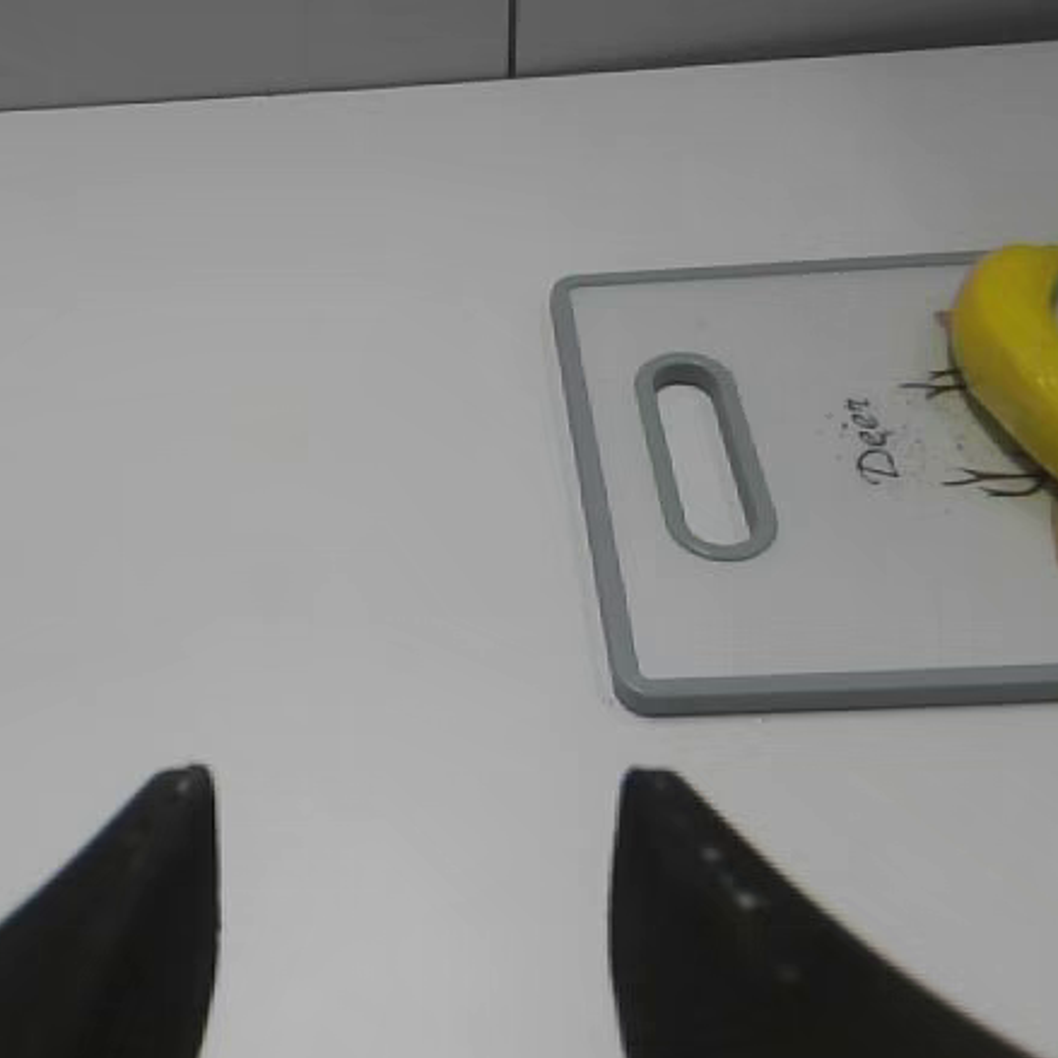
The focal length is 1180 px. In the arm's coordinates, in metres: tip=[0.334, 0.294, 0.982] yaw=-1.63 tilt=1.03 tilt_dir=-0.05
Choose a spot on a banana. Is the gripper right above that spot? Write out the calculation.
Banana: pixel (1030, 374)
Going straight down, the gripper lands: below the image
Gap right in the image ~ 0.223 m
Gap up in the image ~ 0.268 m
Image right, in the arm's axes = (cos(yaw), sin(yaw)) = (cos(-1.63), sin(-1.63)) = (-0.059, -0.998)
Image up, in the arm's axes = (-sin(yaw), cos(yaw)) = (0.998, -0.059)
Move = gap right * image right + gap up * image up = 0.223 * (-0.059, -0.998) + 0.268 * (0.998, -0.059) = (0.254, -0.238) m
Goal = tip + move = (0.334, 0.294) + (0.254, -0.238) = (0.588, 0.056) m
Length of the move = sqrt(0.254**2 + (-0.238)**2) = 0.348 m
Lined up (within 0.02 m)? 0.348 >= 0.02, so no
